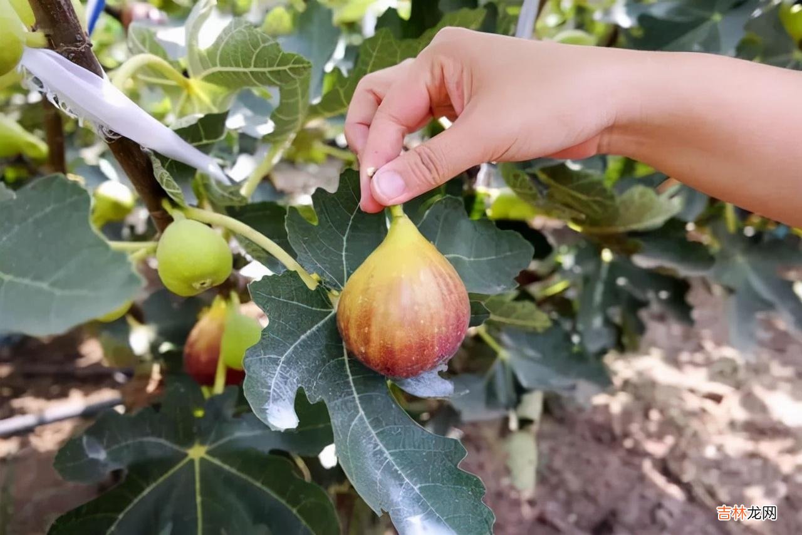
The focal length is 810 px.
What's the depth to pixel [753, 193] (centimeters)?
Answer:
39.9cm
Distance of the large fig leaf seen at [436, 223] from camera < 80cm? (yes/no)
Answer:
yes
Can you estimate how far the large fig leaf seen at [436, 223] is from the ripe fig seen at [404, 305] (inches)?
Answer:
3.5in
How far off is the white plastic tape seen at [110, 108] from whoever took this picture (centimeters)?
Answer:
31.5cm
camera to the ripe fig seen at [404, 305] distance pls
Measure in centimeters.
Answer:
31.6cm
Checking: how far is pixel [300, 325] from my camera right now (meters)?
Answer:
0.337m
